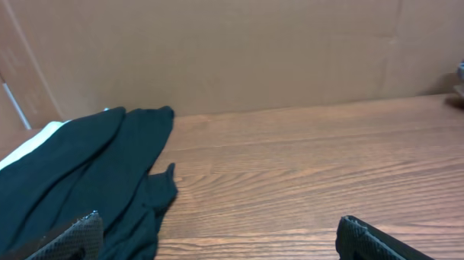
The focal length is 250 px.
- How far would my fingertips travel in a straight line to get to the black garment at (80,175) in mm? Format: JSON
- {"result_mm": 366}
